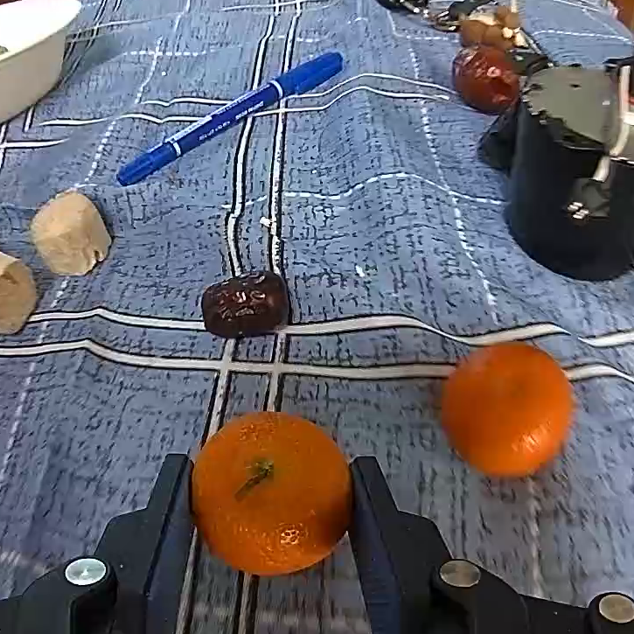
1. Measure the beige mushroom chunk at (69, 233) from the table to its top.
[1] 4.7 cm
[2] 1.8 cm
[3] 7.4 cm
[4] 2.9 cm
[2] 1.8 cm
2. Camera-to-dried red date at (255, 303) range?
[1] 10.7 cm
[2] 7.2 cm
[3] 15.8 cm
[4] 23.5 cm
[3] 15.8 cm
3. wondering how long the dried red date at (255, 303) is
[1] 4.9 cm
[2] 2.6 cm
[2] 2.6 cm
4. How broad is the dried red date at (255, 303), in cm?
1.8 cm
